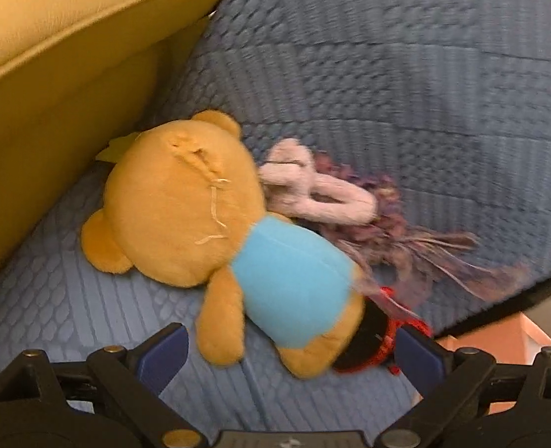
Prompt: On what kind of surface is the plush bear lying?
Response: The plush bear is lying on a blue-grey quilted fabric surface.

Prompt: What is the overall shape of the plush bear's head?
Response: The head of the plush bear is rounded, like a ball.

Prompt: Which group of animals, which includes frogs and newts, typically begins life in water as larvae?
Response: Amphibians

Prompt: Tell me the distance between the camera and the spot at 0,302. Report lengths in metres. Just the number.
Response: 0.193

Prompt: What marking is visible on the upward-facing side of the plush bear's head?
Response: Pale lines of stitching

